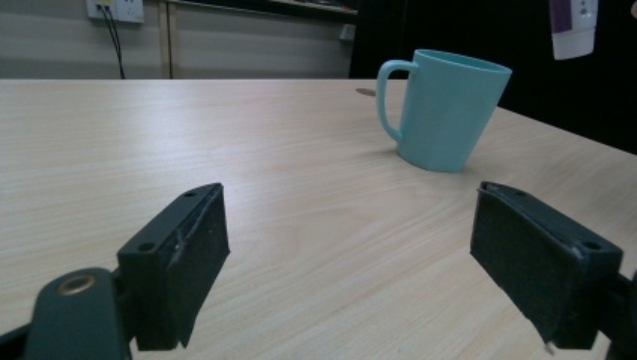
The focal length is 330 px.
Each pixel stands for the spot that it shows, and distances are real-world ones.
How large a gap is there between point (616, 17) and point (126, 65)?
4.731ft

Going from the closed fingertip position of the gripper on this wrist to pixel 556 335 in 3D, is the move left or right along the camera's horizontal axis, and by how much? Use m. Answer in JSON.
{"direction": "right", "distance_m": 0.039}

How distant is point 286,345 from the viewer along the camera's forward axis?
0.457 feet

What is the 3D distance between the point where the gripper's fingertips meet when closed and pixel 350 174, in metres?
0.173

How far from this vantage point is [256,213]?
215 mm

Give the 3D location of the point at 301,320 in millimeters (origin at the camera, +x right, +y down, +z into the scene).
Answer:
(-7, 66, 151)

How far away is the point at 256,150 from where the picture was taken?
0.962ft

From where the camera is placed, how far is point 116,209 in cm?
19.6

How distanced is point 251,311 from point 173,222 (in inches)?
3.81

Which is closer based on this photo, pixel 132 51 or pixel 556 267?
pixel 556 267

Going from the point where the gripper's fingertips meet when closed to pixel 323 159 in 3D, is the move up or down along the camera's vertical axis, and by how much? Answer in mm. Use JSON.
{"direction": "up", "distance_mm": 25}

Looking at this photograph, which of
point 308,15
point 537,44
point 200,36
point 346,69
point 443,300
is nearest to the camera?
point 443,300

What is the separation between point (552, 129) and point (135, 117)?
0.614m

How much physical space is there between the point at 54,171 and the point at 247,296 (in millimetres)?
168

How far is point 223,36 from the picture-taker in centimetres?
139.3

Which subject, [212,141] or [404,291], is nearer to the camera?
[404,291]

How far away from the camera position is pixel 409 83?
30.2cm

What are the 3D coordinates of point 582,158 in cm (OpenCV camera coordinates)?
(35.6, -2.8, 43.3)

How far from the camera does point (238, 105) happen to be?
390 millimetres

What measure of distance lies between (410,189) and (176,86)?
32.2 centimetres

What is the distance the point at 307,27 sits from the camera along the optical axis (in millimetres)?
1625

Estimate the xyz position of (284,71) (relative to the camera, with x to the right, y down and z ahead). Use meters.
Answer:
(-0.165, -0.554, 1.663)

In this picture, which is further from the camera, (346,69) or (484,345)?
(346,69)

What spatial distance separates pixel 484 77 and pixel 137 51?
52.02 inches

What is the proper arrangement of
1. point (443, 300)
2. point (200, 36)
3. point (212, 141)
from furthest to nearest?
point (200, 36) > point (212, 141) > point (443, 300)

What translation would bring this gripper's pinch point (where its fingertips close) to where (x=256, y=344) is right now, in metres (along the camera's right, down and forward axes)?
(-0.037, 0.064, 0.025)

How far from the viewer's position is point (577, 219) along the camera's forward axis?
0.919 feet
